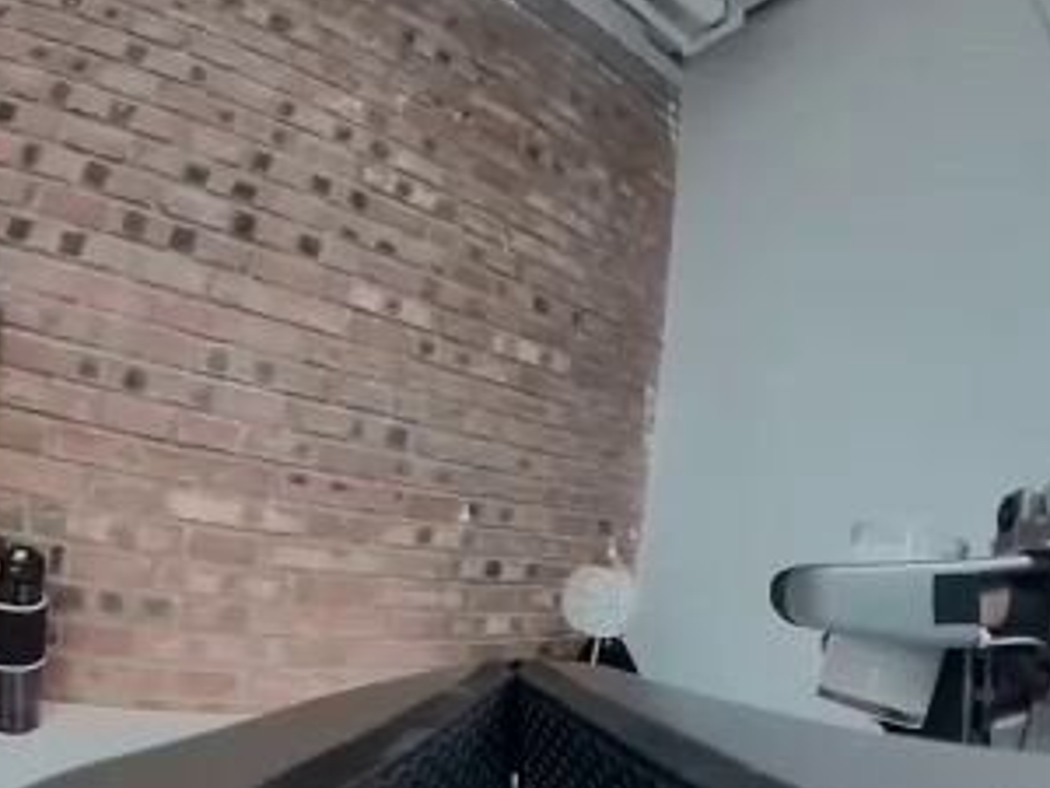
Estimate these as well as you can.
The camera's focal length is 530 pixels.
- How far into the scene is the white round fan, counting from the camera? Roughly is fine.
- about 33 in
